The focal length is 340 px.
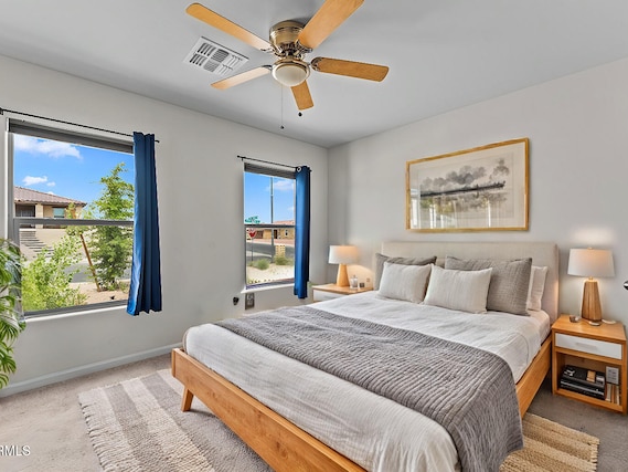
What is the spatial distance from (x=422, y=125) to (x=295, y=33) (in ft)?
7.20

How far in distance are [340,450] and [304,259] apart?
124 inches

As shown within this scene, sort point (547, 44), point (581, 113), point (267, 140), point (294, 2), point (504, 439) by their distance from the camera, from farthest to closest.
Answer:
point (267, 140) > point (581, 113) > point (547, 44) > point (294, 2) > point (504, 439)

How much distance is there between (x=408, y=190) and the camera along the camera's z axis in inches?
155

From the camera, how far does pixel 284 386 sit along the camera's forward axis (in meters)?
1.58

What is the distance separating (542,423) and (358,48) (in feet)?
9.12

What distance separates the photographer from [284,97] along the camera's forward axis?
322 cm

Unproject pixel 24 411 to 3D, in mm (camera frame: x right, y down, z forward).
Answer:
(-1990, 1206, 2248)

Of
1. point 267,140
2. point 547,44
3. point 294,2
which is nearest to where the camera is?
point 294,2

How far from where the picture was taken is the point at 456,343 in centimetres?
196

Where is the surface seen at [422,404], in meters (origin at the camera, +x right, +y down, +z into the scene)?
(0.41, 0.63, 1.28)

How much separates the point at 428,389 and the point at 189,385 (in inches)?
61.4

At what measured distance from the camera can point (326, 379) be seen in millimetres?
1505

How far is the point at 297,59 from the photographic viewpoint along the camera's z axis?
2134 mm

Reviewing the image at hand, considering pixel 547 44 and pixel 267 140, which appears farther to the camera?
pixel 267 140

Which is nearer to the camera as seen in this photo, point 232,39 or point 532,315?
point 232,39

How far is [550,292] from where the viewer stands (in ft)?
9.44

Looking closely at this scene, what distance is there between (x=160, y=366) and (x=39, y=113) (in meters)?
2.34

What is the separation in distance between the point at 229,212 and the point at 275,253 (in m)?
0.93

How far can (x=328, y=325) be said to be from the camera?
2330mm

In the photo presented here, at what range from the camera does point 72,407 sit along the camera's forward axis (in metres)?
2.31

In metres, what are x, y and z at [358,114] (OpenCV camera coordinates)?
(0.48, -1.32, 3.66)

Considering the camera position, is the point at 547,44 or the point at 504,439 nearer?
the point at 504,439
